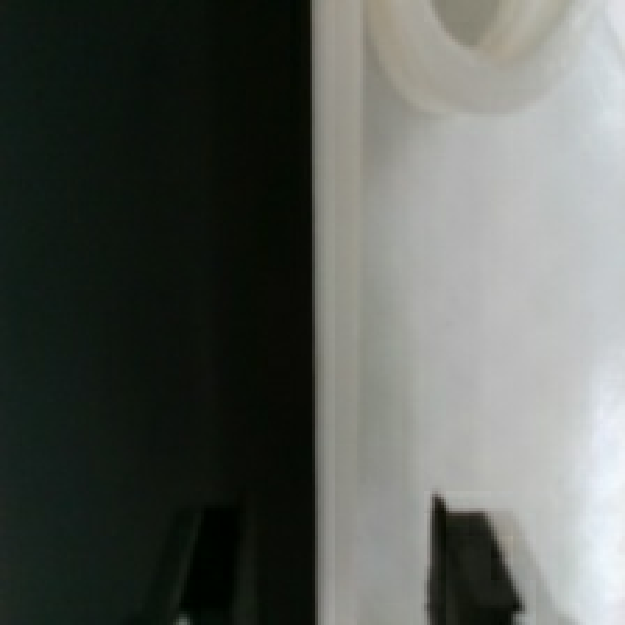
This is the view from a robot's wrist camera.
Is the surface at [149, 126] in excess of 0.07 metres from the lens?
A: No
B: Yes
B
Estimate depth: the surface at [258, 227].
A: 0.099 metres
B: 0.199 metres
A
Give me the range from the camera to the surface at [205, 285].
A: 0.160 metres
B: 0.100 metres
B
How far from the camera would you say the surface at [205, 110] is?
A: 0.148 metres
B: 0.095 metres
B
Say the depth of the surface at [68, 154].
A: 0.067 metres
B: 0.096 metres
B
